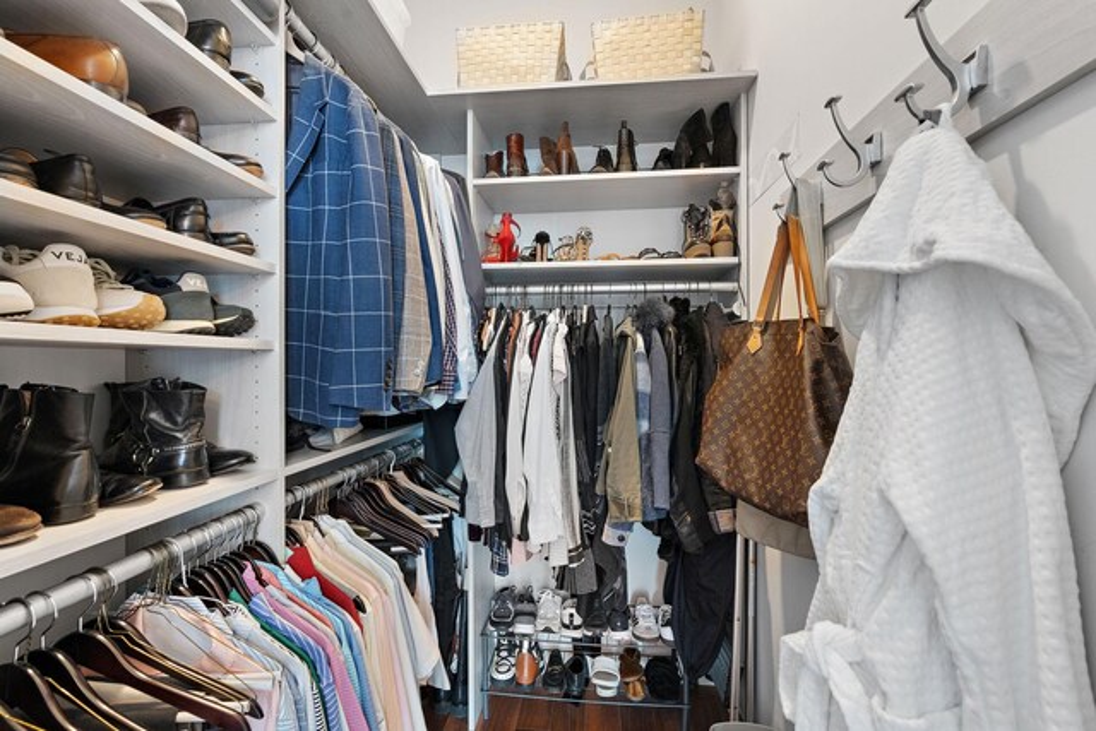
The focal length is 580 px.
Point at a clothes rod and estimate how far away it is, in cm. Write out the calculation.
Location: (612, 288)
Opposite edges: (487, 290), (737, 288)
Size in pixels = sqrt((737 - 487)^2 + (290 - 288)^2) = 250 px
Actual size: about 95.6 cm
Distance from the camera = focal length * actual size / size in pixels = 580 * 95.6 / 250 = 221.8 cm
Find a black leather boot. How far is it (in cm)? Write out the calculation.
Location: (160, 432)
Opposite edges: (137, 382), (184, 487)
Size in pixels = sqrt((184 - 137)^2 + (487 - 382)^2) = 115 px
Actual size: about 21.2 cm
Distance from the camera = focal length * actual size / size in pixels = 580 * 21.2 / 115 = 106.9 cm
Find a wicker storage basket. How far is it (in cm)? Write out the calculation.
Location: (648, 47)
Opposite edges: (595, 53), (702, 40)
Size in pixels = sqrt((702 - 595)^2 + (53 - 40)^2) = 108 px
Actual size: about 37.5 cm
Distance from the camera = focal length * actual size / size in pixels = 580 * 37.5 / 108 = 201.4 cm
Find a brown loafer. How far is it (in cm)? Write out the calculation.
Location: (81, 60)
Opposite edges: (9, 33), (129, 79)
Size in pixels = sqrt((129 - 9)^2 + (79 - 33)^2) = 129 px
Actual size: about 20.2 cm
Distance from the camera = focal length * actual size / size in pixels = 580 * 20.2 / 129 = 90.8 cm
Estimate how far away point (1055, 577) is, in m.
0.70
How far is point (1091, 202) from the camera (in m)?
0.74
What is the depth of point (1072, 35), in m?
0.73
